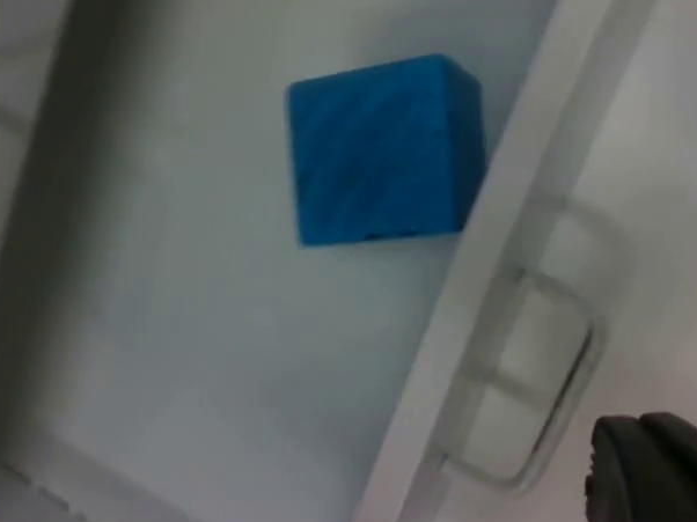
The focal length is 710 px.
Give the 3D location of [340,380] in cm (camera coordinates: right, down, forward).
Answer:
(-0.3, 4.7, 27.6)

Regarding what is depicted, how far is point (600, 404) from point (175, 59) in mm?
207

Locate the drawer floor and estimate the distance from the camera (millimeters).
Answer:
(218, 352), 300 millimeters

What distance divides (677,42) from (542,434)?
0.132m

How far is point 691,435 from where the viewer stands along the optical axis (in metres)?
0.107

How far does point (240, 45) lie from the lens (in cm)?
28.5

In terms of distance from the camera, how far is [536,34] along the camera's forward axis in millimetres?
241

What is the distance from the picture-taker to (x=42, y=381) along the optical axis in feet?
1.089

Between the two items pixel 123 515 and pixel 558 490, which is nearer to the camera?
pixel 558 490

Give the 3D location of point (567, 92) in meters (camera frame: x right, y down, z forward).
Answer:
(0.052, -0.040, 0.171)

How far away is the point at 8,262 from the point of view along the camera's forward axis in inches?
13.19

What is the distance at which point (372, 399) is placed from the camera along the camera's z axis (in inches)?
10.55

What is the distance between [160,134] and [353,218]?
0.405 ft

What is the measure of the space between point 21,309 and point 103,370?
5.3 cm

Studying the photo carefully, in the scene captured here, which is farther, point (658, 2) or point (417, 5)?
point (417, 5)

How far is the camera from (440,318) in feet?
0.617

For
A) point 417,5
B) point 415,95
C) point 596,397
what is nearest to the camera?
point 415,95

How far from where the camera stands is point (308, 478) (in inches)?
10.99
